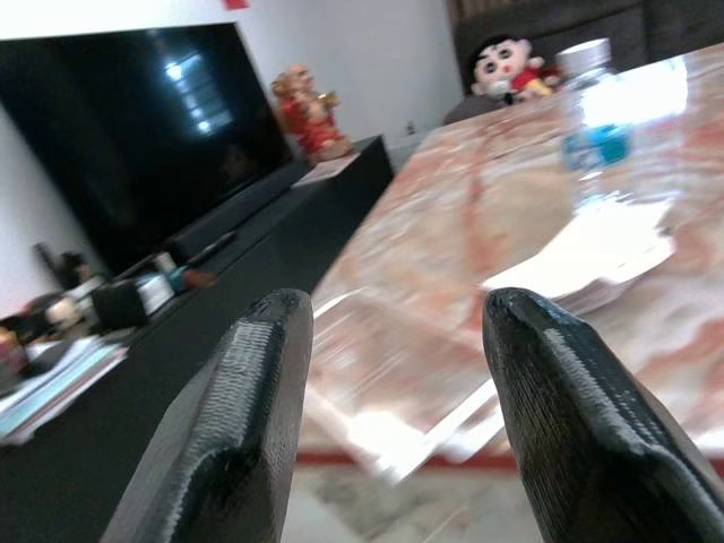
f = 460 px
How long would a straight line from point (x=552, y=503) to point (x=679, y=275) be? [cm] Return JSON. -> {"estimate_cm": 29.1}
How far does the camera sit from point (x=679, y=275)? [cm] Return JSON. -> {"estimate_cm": 29.8}
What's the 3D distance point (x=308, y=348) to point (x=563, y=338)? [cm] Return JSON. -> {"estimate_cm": 5.0}
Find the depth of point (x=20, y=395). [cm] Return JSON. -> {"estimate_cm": 80.0}
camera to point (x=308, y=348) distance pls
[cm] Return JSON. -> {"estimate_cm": 9.7}
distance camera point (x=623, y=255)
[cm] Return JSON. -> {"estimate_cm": 29.9}
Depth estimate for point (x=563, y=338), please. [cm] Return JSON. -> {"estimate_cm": 7.1}
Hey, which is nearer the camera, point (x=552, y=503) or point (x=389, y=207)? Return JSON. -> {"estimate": "point (x=552, y=503)"}
